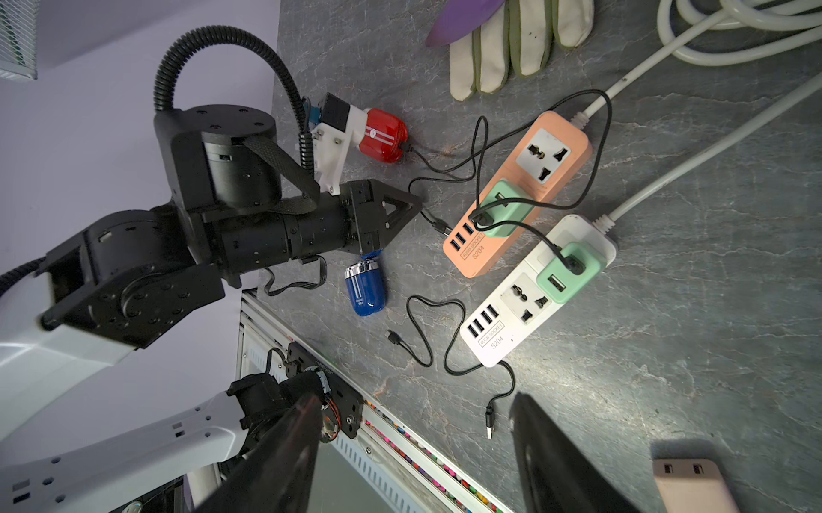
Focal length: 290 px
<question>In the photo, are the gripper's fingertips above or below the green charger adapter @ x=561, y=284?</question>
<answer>The gripper's fingertips appear below the green charger adapter @ x=561, y=284 in the photo.</answer>
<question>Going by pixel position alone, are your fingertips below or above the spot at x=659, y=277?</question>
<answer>The fingertips appear below the spot at x=659, y=277 in the photo.</answer>
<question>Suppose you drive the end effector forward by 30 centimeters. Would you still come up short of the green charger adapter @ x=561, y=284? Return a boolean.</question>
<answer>false</answer>
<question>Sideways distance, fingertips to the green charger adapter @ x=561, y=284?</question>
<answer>Best guess: 10.5 centimeters to the right.</answer>
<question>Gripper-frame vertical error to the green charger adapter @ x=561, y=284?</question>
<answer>It's 2.6 centimeters down.</answer>
